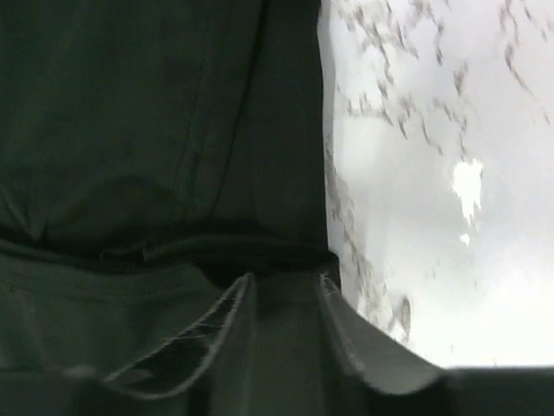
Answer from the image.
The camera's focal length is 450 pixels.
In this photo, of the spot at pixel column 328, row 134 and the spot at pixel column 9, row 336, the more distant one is the spot at pixel column 9, row 336.
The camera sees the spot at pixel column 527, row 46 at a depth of 14.3 cm.
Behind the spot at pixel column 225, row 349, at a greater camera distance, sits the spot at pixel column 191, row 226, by 10.3 cm.
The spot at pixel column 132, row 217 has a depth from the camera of 19.5 cm.
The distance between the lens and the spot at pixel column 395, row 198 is 16.9 cm.
